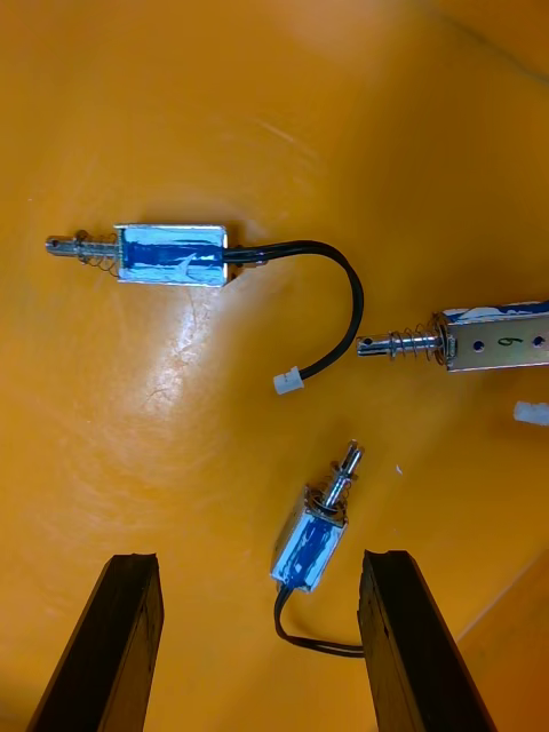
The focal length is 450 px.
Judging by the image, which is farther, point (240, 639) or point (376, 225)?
point (240, 639)

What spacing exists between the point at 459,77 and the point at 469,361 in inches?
2.85

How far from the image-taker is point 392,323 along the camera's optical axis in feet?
0.431

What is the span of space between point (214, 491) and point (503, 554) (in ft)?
0.330

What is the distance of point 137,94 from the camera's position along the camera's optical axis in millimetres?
120

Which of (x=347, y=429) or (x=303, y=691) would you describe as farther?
(x=303, y=691)

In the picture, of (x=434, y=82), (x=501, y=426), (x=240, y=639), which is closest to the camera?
(x=434, y=82)

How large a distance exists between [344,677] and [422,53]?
0.211 metres

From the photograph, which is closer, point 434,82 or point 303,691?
point 434,82

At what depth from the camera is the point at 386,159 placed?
0.391 ft

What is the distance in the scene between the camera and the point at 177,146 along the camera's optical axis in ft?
0.402

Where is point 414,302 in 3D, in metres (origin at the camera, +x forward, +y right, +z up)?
(0.129, 0.043, 0.015)

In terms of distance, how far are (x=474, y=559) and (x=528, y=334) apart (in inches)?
3.35

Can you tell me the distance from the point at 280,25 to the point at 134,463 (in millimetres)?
136

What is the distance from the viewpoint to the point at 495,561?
0.499 feet

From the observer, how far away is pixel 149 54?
117mm

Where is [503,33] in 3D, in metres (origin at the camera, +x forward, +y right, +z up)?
(0.108, 0.059, 0.078)

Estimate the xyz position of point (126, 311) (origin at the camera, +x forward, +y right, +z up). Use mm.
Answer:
(137, -42, 13)

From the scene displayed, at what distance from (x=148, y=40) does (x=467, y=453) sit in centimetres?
15.0

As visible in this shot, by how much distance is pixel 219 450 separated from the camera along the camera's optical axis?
0.148 m

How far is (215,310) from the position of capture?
0.135 meters

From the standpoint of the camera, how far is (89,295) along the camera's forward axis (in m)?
0.137

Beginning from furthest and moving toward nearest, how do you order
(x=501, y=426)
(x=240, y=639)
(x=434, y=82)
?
(x=240, y=639), (x=501, y=426), (x=434, y=82)
